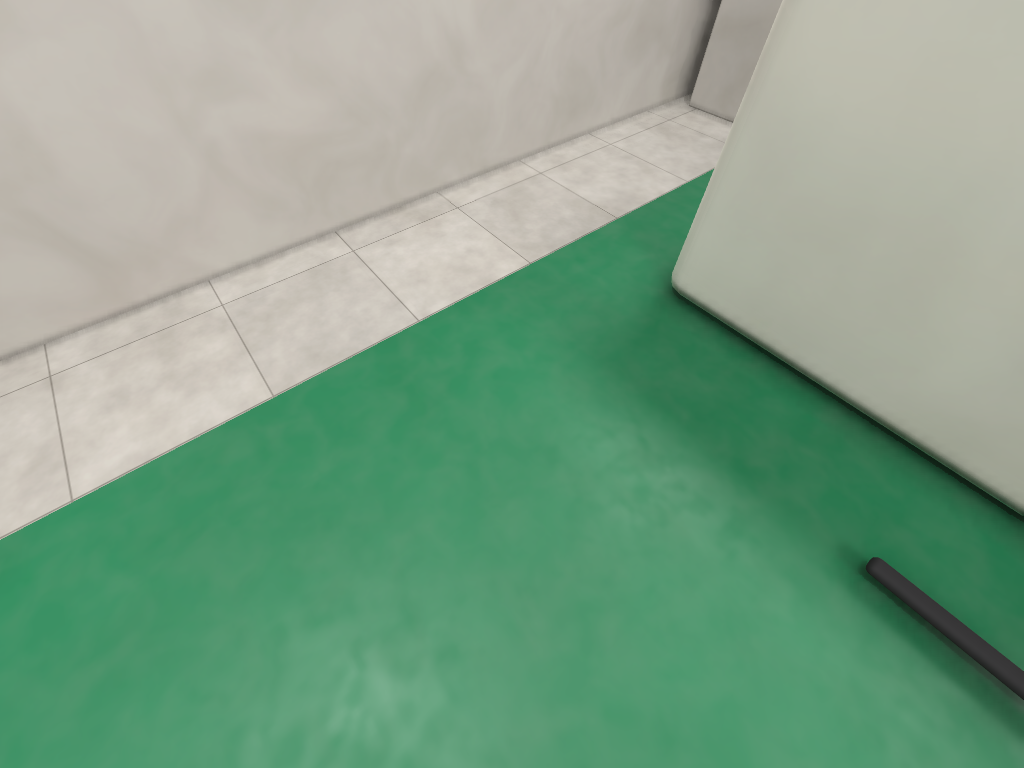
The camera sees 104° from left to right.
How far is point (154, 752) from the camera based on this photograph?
322 millimetres

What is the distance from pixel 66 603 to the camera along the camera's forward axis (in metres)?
0.384

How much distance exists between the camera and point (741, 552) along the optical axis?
415 mm

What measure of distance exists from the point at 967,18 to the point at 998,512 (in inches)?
18.82

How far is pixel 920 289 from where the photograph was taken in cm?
39.4

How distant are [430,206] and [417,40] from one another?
2.221 feet

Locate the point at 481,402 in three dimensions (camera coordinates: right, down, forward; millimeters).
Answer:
(-40, 24, 522)

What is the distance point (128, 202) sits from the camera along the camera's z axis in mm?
1459

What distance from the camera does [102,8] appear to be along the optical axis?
116.0 cm

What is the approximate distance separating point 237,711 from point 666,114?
3619 mm

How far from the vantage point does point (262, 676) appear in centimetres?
35.2

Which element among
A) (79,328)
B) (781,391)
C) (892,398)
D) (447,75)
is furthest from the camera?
(447,75)

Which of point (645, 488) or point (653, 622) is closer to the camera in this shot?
point (653, 622)

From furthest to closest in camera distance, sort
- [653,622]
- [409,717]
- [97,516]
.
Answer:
[97,516], [653,622], [409,717]

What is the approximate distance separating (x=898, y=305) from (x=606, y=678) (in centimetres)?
46.7

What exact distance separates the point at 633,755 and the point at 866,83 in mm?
600

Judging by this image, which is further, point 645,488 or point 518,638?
point 645,488

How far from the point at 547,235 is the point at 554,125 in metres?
0.962

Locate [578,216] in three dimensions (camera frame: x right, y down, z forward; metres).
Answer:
(0.348, -0.878, 2.108)

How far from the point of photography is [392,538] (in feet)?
1.381

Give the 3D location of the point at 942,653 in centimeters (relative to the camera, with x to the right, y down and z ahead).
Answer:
(39.0, 24.4, 36.5)

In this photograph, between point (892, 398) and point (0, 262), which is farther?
point (0, 262)

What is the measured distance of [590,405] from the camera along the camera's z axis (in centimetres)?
52.0
